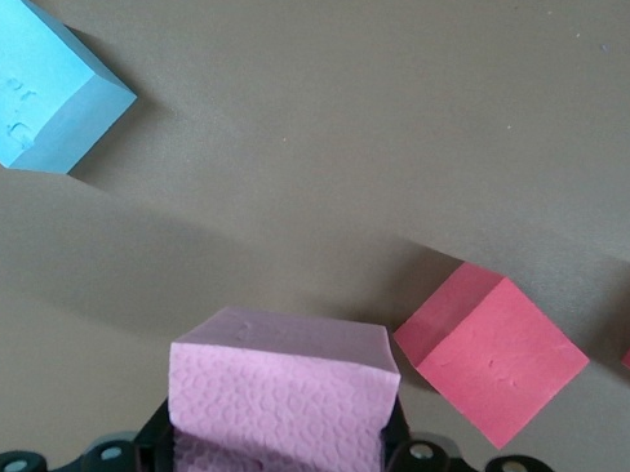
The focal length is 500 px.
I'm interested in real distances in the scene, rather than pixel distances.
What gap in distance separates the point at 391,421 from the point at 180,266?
0.640ft

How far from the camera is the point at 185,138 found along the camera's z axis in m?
0.286

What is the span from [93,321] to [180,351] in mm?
196

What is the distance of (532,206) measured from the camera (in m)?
0.291

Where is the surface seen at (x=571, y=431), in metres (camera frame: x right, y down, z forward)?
(0.157, 0.120, 0.303)

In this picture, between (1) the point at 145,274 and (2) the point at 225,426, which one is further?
(1) the point at 145,274

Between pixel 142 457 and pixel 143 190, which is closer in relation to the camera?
pixel 142 457

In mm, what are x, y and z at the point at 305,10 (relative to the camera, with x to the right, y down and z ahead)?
(-5, -127, 281)

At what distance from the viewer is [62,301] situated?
29.3 cm

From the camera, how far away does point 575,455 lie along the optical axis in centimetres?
30.5

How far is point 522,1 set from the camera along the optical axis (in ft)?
0.923

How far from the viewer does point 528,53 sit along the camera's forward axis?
28.4cm

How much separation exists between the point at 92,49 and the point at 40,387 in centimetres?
20.0

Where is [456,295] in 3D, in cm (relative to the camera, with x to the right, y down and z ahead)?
(7.5, 3.2, 26.4)

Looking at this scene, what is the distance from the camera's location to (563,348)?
236 millimetres

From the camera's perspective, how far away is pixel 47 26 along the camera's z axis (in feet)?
0.734

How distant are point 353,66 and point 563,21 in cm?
12.3

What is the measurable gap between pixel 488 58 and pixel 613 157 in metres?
0.094

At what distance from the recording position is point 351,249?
292mm

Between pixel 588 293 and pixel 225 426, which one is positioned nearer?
pixel 225 426

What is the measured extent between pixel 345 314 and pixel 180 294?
0.098 m
